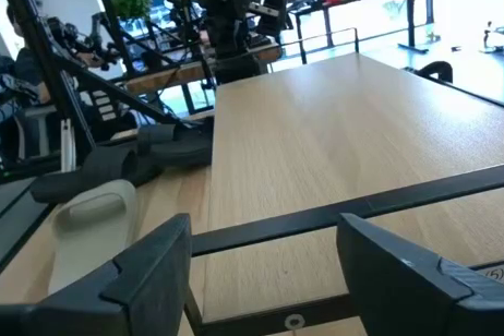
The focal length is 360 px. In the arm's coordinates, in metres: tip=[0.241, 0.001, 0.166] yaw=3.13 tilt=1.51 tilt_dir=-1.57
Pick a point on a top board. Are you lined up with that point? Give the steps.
Top board: at (361, 136)
Going straight down, the gripper lands at: (295, 318)
Gap right in the picture: about 0.067 m
Gap up in the picture: about 0.146 m
Picture right, in the arm's axes = (cos(yaw), sin(yaw)) = (cos(3.13), sin(3.13)) = (-1.000, 0.012)
Picture up, in the arm's axes = (-sin(yaw), cos(yaw)) = (-0.012, -1.000)
Move = gap right * picture right + gap up * picture up = 0.067 * (-1.000, 0.012) + 0.146 * (-0.012, -1.000) = (-0.069, -0.145) m
Target = tip + move = (0.241, 0.001) + (-0.069, -0.145) = (0.172, -0.144) m
Distance to move = sqrt((-0.069)^2 + (-0.145)^2) = 0.161 m
Lined up (within 0.02 m)? 0.161 >= 0.02, so no
